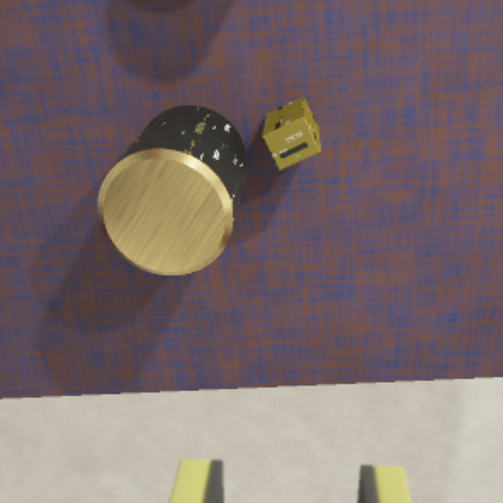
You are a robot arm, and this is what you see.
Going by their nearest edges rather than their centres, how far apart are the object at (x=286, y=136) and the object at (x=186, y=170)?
roughly 0.022 m
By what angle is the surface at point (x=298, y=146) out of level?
roughly 0 deg
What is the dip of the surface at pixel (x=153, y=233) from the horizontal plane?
roughly 0 deg
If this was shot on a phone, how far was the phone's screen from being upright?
roughly 65 deg
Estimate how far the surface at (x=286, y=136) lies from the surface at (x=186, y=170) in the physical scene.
roughly 0.073 m
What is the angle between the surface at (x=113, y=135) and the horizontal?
roughly 0 deg
